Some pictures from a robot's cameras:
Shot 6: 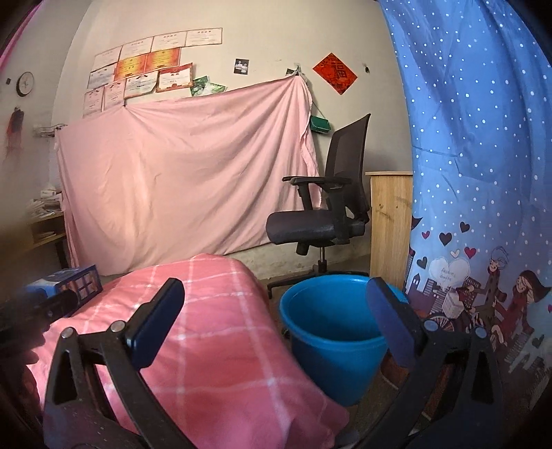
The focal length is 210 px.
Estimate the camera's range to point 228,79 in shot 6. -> 124.9 centimeters.
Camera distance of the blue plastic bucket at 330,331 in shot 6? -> The camera is 51.2 centimeters from the blue plastic bucket at 330,331 in shot 6.
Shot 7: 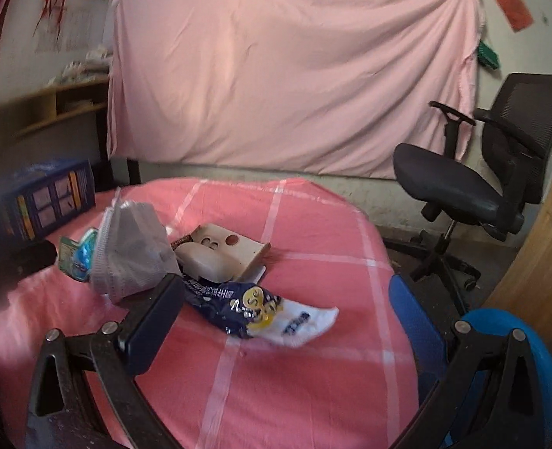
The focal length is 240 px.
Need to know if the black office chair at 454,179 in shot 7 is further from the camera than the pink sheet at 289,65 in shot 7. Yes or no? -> no
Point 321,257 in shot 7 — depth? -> It's about 21.9 centimeters away.
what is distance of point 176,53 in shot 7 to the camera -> Around 88.9 centimeters.
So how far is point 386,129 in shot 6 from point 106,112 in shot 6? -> Approximately 232.8 centimeters.
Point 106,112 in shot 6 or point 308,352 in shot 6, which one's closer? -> Looks like point 308,352 in shot 6.
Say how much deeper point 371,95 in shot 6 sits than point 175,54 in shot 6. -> Estimated 43.3 centimeters.
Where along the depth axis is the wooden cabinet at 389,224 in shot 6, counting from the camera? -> 74.6 centimeters from the camera.
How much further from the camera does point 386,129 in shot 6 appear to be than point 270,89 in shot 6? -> Approximately 31.9 centimeters.
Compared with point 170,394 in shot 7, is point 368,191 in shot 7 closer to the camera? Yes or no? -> no
